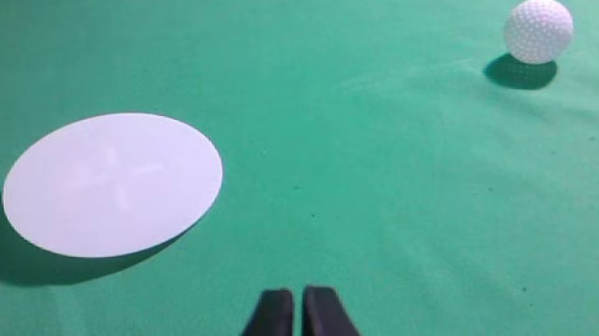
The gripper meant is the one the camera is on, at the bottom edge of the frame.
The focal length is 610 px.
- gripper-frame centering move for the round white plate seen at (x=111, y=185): left 4.1 inches; down 2.2 inches
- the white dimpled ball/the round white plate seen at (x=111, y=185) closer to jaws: the round white plate
